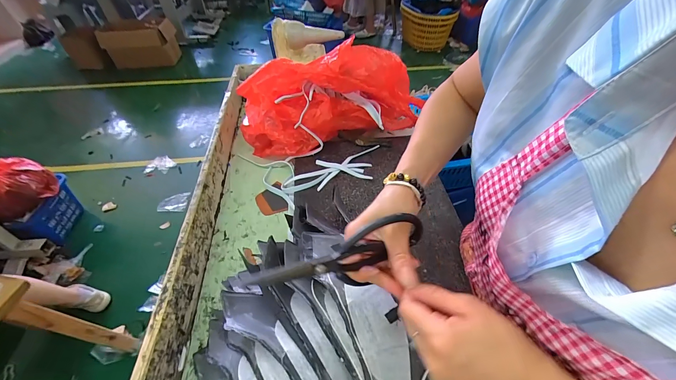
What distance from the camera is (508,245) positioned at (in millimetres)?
274

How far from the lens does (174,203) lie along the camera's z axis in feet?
5.423

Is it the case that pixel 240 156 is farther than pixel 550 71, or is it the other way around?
pixel 240 156

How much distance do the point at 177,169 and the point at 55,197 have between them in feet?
1.917

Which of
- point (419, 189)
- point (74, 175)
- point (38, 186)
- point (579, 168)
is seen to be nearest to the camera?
point (579, 168)

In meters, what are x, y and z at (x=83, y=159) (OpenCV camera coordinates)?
(-1.885, -0.222, 2.144)

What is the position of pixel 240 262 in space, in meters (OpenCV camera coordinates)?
(-0.190, 0.140, 0.561)

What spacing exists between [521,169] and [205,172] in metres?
0.569

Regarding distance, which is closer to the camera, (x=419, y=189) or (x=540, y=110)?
(x=540, y=110)

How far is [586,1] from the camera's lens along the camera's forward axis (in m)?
0.199

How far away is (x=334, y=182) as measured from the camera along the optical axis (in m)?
0.668

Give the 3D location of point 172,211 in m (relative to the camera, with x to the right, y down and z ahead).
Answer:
(-0.924, 0.119, 1.616)

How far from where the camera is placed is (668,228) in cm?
16.6

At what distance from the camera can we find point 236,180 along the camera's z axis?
72.0 centimetres

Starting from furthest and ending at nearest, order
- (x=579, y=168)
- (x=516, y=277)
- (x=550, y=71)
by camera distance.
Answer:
1. (x=516, y=277)
2. (x=550, y=71)
3. (x=579, y=168)

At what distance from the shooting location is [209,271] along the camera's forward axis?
561 mm

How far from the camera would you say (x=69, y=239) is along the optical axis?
1533mm

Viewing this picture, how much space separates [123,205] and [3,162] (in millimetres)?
517

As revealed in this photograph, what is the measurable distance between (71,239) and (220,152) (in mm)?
1435

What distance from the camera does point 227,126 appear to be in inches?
30.30

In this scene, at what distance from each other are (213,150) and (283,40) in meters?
0.370

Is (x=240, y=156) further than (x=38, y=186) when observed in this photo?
No

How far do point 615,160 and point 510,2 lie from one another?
0.178 m
